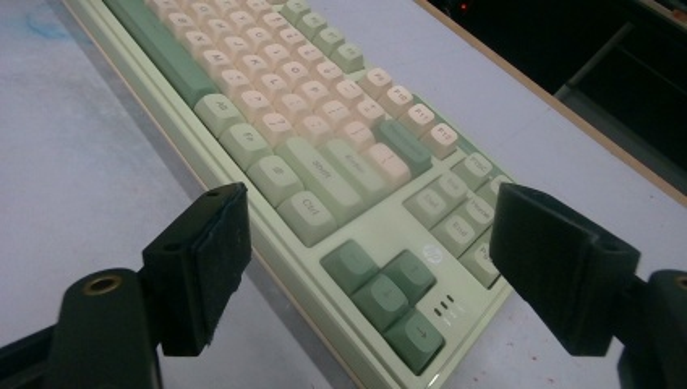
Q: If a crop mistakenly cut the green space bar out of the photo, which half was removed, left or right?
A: left
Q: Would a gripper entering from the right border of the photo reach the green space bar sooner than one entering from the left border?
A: no
